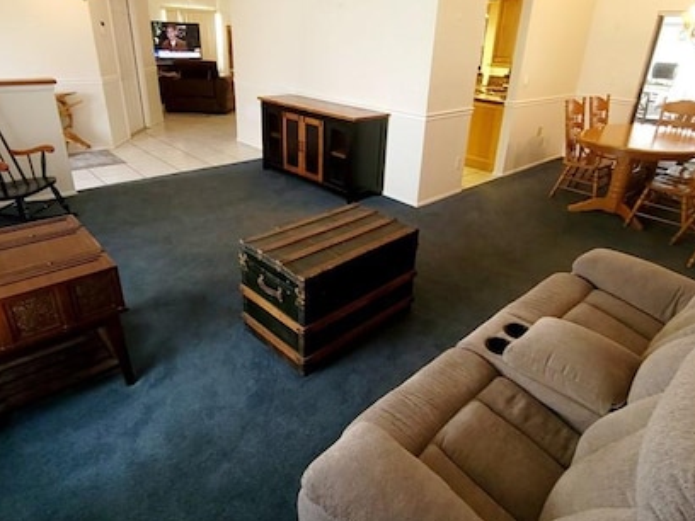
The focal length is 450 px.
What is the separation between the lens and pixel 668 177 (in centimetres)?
452

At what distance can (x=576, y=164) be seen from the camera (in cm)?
448

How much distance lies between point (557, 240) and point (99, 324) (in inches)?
137

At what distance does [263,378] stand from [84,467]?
783 mm

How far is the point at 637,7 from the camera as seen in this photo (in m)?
5.26

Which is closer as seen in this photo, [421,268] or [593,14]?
[421,268]

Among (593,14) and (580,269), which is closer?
(580,269)

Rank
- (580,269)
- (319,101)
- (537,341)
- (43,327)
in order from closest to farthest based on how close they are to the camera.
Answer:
(537,341), (43,327), (580,269), (319,101)

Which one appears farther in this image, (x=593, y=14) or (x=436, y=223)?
(x=593, y=14)

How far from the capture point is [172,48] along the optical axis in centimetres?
1024

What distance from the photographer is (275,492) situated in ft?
5.72

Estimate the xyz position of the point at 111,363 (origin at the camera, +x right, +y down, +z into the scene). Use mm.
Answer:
(-1110, 476, 2163)

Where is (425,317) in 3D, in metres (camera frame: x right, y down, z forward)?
(0.48, 0.34, 2.75)

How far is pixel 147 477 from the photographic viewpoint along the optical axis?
5.82 ft

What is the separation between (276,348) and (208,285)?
2.91 ft

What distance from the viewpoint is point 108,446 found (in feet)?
6.18

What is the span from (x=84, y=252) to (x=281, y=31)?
4104 millimetres

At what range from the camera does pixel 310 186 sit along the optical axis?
15.7 ft

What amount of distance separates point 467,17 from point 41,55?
4.83 m

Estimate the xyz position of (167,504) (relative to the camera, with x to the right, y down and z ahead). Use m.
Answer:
(-0.65, 0.87, 1.69)

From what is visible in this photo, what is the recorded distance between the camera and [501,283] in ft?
10.4

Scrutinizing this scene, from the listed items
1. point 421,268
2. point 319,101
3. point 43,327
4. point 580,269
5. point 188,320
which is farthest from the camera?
point 319,101

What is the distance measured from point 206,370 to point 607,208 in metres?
4.02
